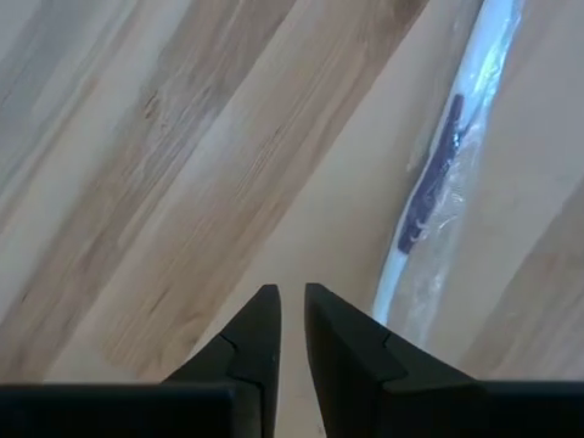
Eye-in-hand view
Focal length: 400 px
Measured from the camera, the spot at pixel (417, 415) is 0.048 metres away.
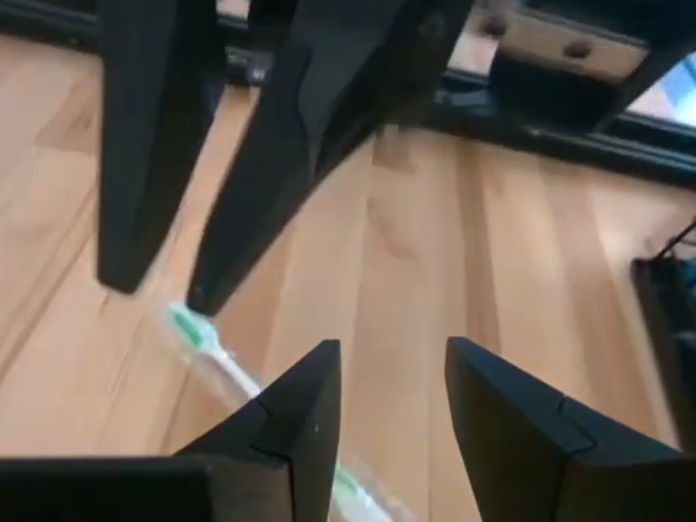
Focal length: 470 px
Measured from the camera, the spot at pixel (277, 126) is 0.085 metres away.
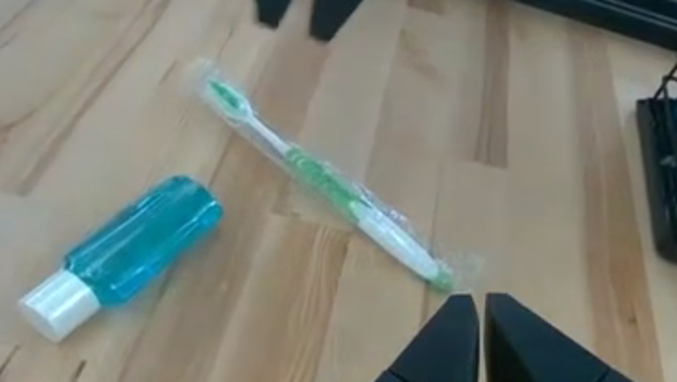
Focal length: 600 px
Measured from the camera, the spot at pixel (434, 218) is 0.337 metres away.
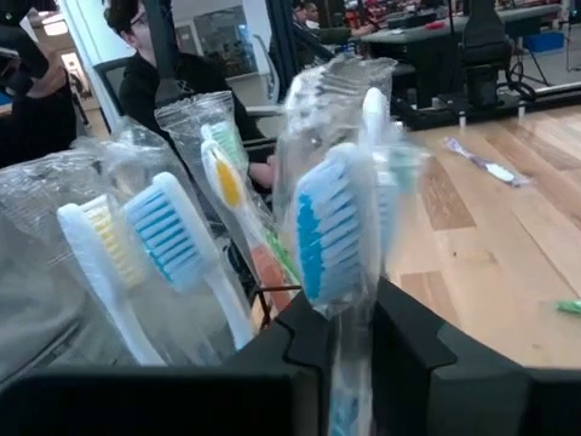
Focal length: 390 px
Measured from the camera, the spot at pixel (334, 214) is 0.070 metres away.
